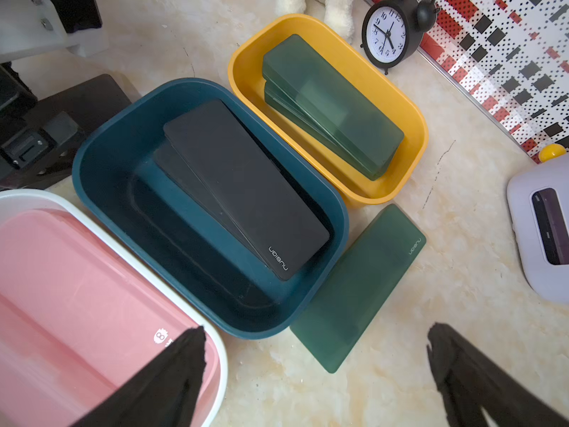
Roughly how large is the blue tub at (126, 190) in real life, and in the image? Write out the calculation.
True span ≈ 25.1 cm
Opposite edges: (118, 113), (314, 293)
Span in the image = √((314 - 118)² + (293 - 113)²) = 266 px
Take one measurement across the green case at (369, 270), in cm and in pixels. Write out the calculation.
True span ≈ 19.7 cm
Opposite edges: (310, 352), (408, 218)
Span in the image = √((408 - 310)² + (352 - 218)²) = 166 px
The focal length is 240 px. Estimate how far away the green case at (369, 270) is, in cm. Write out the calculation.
Distance = focal length · true span / span in the image = 240 · 19.7 / 166 = 28.5 cm
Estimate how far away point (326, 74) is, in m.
0.319
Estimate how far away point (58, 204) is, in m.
0.202
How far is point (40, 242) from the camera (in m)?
0.205
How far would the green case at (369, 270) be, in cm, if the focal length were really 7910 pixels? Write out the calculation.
Distance = focal length · true span / span in the image = 7910 · 19.7 / 166 = 938.7 cm
